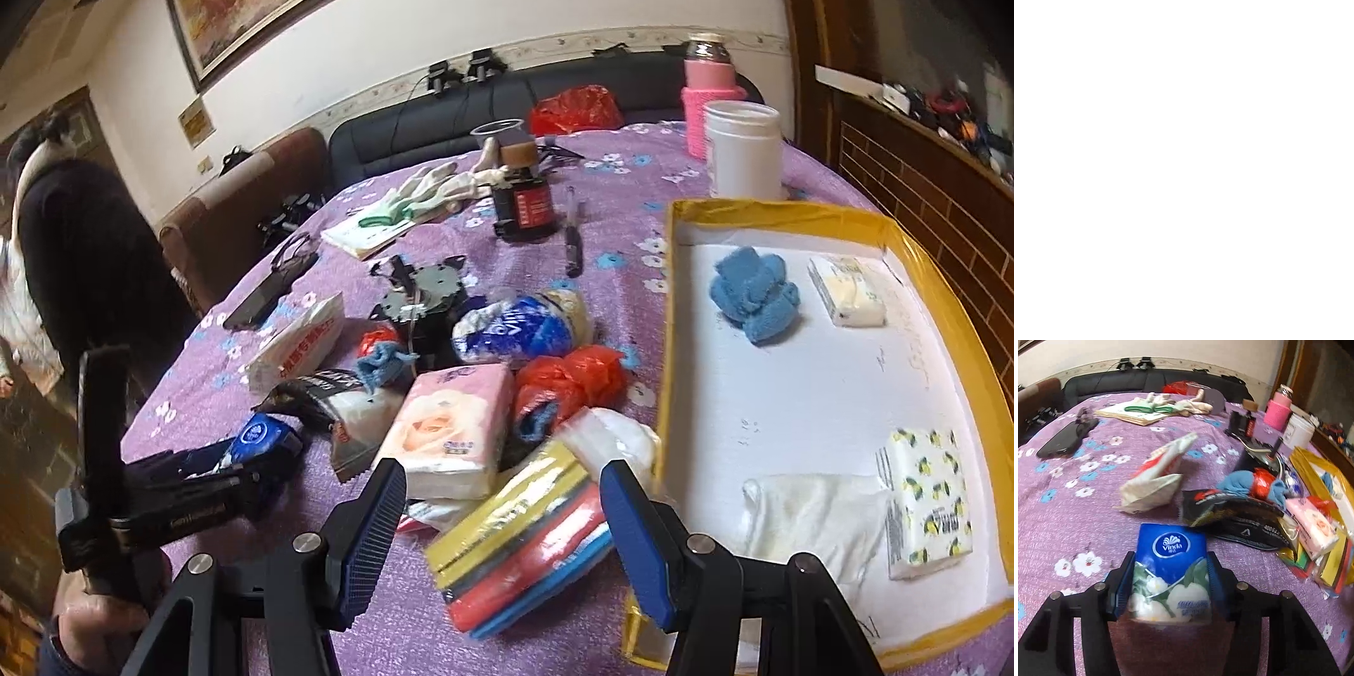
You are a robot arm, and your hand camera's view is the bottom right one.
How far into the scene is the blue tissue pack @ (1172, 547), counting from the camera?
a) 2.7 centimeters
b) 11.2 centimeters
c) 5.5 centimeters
b

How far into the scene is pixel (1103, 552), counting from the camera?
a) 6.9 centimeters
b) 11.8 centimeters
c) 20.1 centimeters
b

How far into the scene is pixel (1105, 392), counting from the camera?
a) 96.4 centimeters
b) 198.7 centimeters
a

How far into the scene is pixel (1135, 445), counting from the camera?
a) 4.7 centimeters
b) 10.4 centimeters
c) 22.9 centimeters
c

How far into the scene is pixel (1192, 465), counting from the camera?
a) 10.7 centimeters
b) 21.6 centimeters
b

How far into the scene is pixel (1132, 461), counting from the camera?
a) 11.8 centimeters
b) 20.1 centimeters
b

